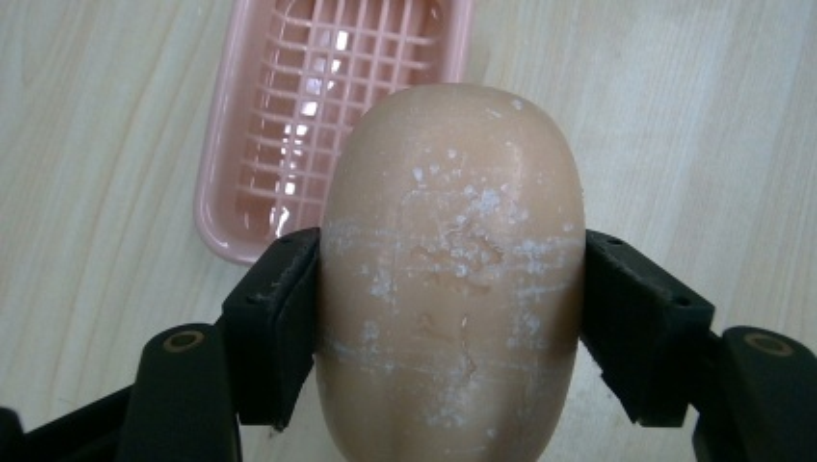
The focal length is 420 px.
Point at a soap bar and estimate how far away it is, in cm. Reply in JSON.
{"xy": [451, 235], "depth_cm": 7.4}
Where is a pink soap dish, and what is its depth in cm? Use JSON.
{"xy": [318, 54], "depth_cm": 16.9}
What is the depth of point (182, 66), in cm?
18.2
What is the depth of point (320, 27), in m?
0.169
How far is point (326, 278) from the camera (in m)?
0.083
